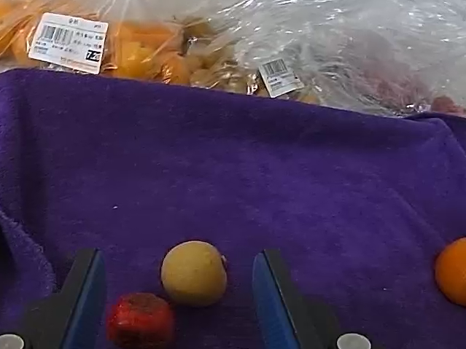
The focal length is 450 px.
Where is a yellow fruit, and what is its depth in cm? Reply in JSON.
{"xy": [193, 272], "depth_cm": 17.0}
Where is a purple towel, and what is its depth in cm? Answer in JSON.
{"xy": [261, 165], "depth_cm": 27.7}
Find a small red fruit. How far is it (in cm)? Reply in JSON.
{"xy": [141, 322], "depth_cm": 14.8}
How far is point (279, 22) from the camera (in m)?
0.320
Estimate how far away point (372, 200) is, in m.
0.272
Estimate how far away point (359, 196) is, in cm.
27.4
